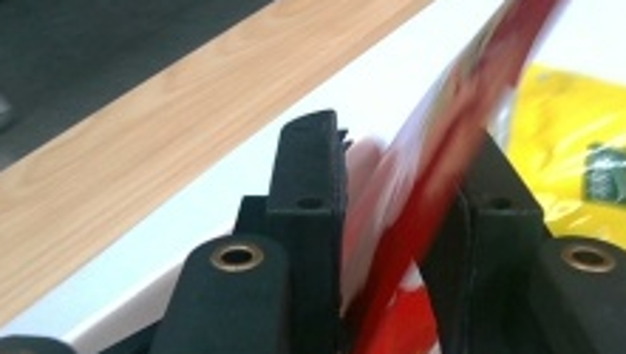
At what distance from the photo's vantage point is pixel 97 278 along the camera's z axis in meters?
0.263

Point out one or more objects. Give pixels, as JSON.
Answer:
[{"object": "red packet", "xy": [406, 264]}]

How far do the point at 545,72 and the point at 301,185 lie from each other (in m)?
0.256

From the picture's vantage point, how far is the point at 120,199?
308mm

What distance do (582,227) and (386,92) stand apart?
124 millimetres

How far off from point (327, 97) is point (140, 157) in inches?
4.03

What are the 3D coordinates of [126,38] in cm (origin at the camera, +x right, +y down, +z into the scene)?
(-42.7, -31.8, 143.9)

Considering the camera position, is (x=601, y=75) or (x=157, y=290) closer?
(x=157, y=290)

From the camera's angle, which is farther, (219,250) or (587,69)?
(587,69)

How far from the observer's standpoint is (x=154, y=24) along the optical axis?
146.7cm

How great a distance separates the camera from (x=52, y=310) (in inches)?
10.13

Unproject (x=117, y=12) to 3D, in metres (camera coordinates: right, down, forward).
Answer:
(-0.467, -0.394, 1.506)

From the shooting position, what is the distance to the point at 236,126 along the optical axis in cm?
33.7

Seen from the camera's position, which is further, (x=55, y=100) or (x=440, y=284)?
(x=55, y=100)

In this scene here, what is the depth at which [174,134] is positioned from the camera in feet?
1.103

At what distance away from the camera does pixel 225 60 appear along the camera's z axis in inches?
14.76

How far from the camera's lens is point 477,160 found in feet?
0.317

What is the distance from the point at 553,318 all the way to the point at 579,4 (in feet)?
1.121
